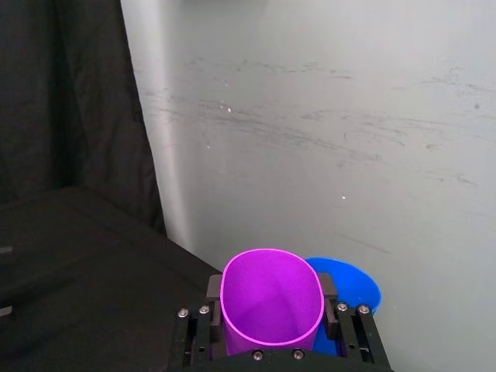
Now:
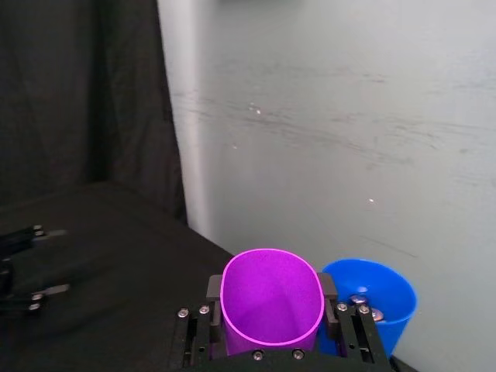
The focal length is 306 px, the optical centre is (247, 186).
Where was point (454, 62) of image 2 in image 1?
[417, 57]
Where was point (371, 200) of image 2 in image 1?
[343, 197]
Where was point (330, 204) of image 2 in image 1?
[304, 202]
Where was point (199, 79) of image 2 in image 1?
[169, 77]
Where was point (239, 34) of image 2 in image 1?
[206, 30]
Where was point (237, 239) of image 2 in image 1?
[215, 239]
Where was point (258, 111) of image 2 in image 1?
[229, 110]
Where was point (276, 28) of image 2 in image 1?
[242, 24]
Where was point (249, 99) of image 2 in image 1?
[219, 97]
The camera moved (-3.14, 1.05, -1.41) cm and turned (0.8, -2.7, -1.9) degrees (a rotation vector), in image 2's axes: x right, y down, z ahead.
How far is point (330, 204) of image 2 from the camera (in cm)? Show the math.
Match in image 1: (304, 202)
Lens distortion: small
With the camera's turn undone = (304, 202) rotated by (-0.8, 2.7, 1.9) degrees = (318, 209)
Shift in x = 318 - 330 = -12 px
Pixels from centre = 318 - 247 = 71 px
Depth = (focal length * move right - pixels from centre * move ahead) / shift = (306 * (-3.14) - 71 * (-1.41)) / (-12) = (-960.84 - (-100.11)) / (-12) = -860.73 / (-12) = 71.7 cm
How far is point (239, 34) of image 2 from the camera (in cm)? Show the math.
Match in image 1: (206, 30)
Lens distortion: small
With the camera's turn undone = (206, 30) rotated by (-0.8, 2.7, 1.9) degrees = (226, 35)
Shift in x = 226 - 239 = -13 px
Pixels from centre = 226 - 247 = -21 px
Depth = (focal length * move right - pixels from centre * move ahead) / shift = (306 * (-3.14) - (-21) * (-1.41)) / (-13) = (-960.84 - 29.61) / (-13) = -990.45 / (-13) = 76.2 cm
